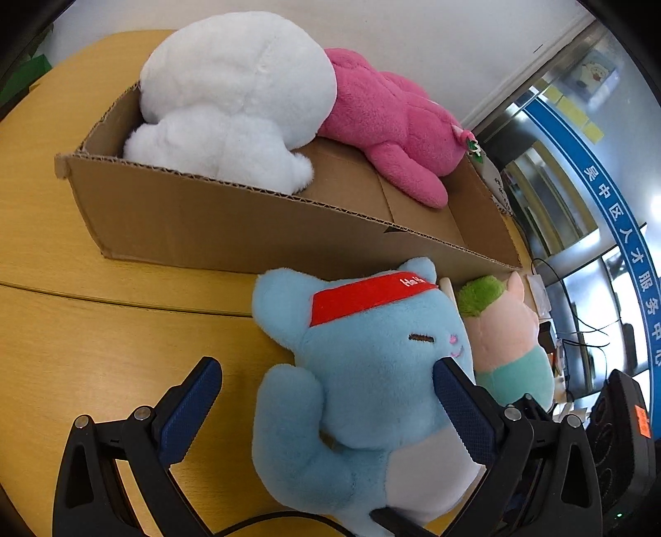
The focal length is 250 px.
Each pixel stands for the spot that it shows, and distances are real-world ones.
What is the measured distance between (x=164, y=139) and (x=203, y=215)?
0.069 m

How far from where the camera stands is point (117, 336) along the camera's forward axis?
11.7cm

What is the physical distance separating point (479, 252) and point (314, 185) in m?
0.270

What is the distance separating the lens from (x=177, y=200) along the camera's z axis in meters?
0.094

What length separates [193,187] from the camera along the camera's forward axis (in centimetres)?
8.8

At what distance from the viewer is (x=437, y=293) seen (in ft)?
0.428

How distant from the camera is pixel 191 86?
0.099m

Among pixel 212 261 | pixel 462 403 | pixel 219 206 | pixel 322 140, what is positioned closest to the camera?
pixel 462 403

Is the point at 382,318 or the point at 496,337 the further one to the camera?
the point at 496,337

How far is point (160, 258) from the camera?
0.458 ft

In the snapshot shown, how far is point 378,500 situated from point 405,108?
0.391 metres

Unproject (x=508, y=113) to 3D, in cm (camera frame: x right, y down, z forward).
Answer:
(74.8, -71.0, 66.3)

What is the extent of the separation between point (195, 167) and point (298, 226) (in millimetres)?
75

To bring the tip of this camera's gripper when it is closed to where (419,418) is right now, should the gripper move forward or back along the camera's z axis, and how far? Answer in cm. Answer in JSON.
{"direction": "back", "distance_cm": 3.1}

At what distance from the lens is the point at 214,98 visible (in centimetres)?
10.8

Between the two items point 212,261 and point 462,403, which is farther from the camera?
point 212,261

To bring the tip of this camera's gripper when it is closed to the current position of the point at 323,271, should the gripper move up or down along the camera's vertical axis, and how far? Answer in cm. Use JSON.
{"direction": "up", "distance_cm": 4.5}

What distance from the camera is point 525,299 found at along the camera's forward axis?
0.468 metres

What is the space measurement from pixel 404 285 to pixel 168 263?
15.0cm

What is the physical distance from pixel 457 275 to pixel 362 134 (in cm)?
19.4

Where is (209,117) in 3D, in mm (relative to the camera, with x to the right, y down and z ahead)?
(-70, -99, 114)

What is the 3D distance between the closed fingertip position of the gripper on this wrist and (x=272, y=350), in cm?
5.3

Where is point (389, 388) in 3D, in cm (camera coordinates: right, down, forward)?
(2.7, 4.6, 10.3)

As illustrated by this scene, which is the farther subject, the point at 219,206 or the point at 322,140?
the point at 322,140

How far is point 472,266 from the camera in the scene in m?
0.211

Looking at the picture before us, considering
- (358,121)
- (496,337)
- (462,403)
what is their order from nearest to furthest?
(462,403) < (496,337) < (358,121)

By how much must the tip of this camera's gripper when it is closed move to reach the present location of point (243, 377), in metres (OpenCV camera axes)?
(-0.054, 0.025, 0.019)
